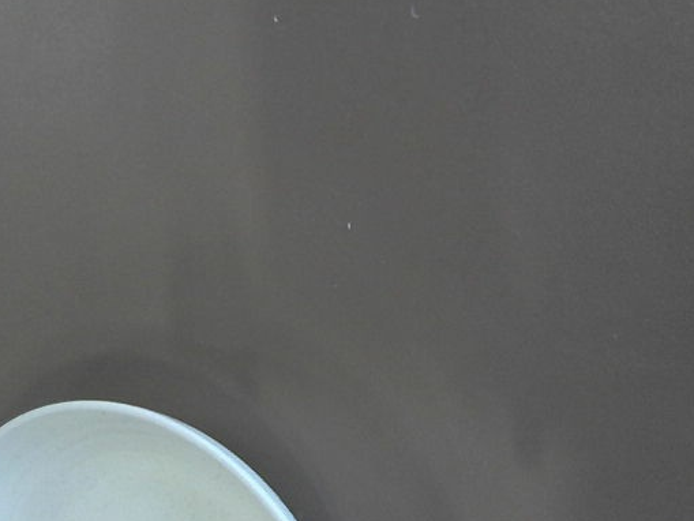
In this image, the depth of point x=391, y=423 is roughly 22.2 cm.
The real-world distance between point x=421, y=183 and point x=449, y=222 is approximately 1.6 cm.
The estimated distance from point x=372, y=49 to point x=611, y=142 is 8.5 cm.
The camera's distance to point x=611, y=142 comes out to 19.2 cm.
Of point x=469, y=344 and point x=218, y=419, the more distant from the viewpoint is point x=218, y=419.
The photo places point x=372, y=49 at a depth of 21.9 cm.
